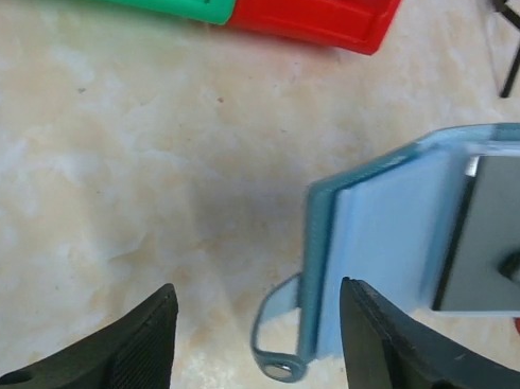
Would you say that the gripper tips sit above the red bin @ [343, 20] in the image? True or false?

False.

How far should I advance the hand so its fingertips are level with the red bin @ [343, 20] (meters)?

0.222

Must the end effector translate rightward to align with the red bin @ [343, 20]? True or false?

True.

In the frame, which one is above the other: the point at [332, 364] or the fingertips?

The fingertips.

